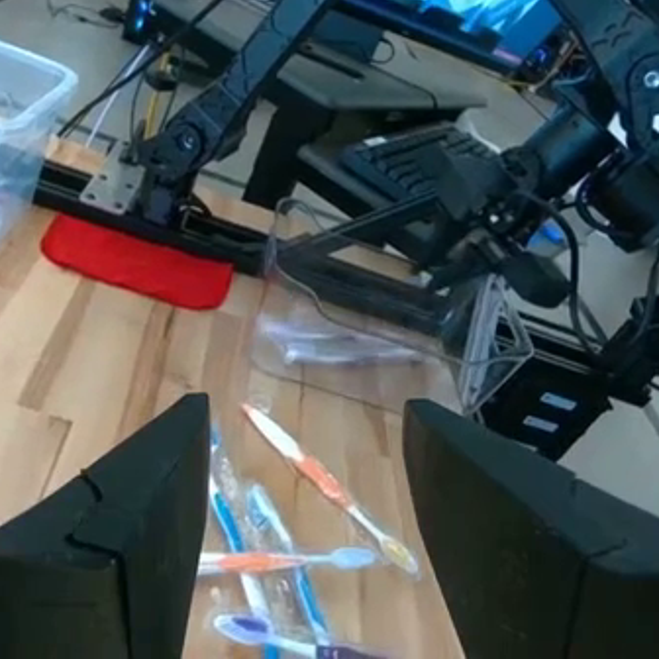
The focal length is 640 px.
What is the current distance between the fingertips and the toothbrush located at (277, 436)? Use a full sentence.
From the fingertips, the distance to the toothbrush located at (277, 436) comes to 419 mm.
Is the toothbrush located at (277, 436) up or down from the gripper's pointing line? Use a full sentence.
In the gripper's frame, pointing straight at the toothbrush located at (277, 436) requires the gripper to move down.
